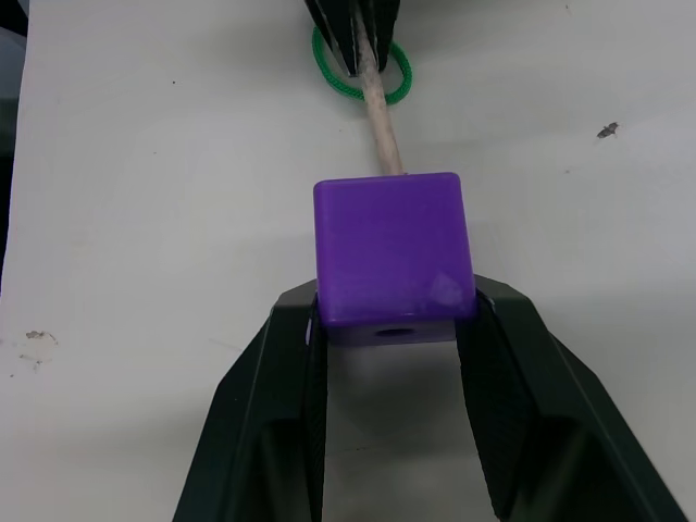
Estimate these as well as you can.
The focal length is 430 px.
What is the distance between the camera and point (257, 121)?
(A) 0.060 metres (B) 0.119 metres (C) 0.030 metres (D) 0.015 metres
(B)
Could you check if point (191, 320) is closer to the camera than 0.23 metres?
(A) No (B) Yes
(B)
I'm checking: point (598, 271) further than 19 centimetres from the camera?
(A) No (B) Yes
(A)
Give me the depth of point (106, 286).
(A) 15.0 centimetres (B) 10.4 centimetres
(B)
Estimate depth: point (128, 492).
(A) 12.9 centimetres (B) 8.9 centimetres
(B)
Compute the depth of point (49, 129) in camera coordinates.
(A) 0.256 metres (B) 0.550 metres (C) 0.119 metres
(C)
